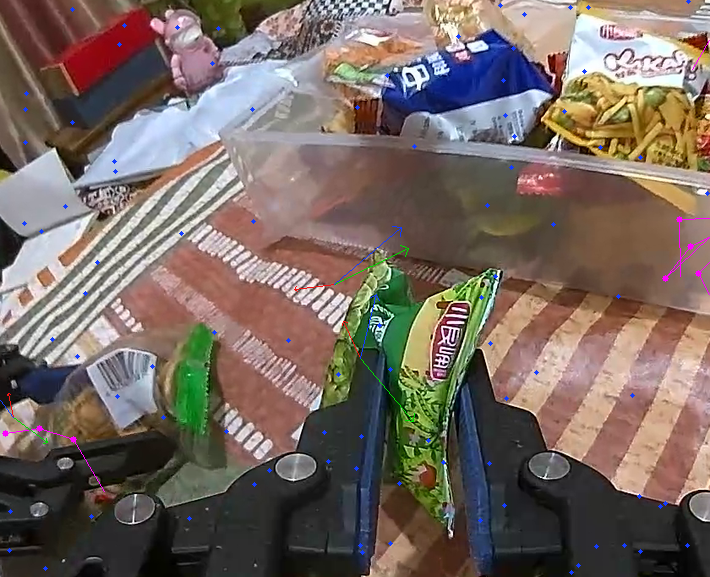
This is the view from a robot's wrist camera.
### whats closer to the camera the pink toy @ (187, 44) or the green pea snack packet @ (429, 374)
green pea snack packet

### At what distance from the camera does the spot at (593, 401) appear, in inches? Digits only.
6.8

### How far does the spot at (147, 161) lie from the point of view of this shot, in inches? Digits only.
32.5

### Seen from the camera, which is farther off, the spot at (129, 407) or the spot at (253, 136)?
spot at (253, 136)

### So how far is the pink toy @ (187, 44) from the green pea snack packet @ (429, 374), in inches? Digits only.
45.9

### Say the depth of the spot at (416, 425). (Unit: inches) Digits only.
4.2

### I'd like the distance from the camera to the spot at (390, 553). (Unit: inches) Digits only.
6.1

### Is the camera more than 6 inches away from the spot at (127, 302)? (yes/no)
yes

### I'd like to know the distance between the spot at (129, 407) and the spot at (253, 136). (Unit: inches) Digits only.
5.6

